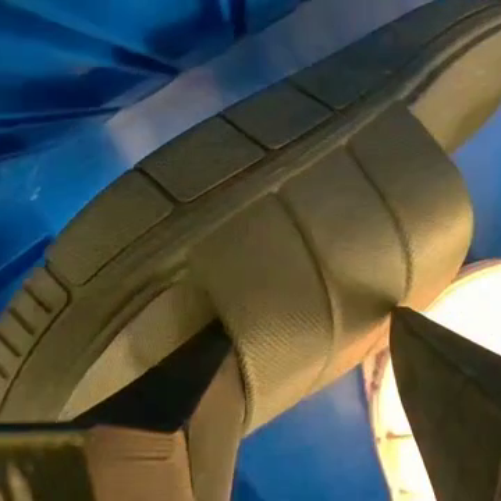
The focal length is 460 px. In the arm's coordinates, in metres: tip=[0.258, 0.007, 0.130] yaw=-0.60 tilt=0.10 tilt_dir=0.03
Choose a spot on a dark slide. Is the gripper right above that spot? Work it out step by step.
Dark slide: at (263, 235)
Where the gripper would land: (331, 325)
Error right in the image ≈ -0.016 m
Error up in the image ≈ 0.024 m
Image right, in the arm's axes = (cos(yaw), sin(yaw)) = (cos(-0.60), sin(-0.60)) = (0.825, -0.565)
Image up, in the arm's axes = (-sin(yaw), cos(yaw)) = (0.565, 0.825)
Move = error right × image right + error up × image up = -0.016 × (0.825, -0.565) + 0.024 × (0.565, 0.825) = (0.000, 0.029) m
New position = tip + move = (0.258, 0.007) + (0.000, 0.029) = (0.258, 0.036) m
Length of the move = √(0.000² + 0.029²) = 0.029 m
Lined up (within 0.02 m)? 0.029 ≥ 0.02, so no
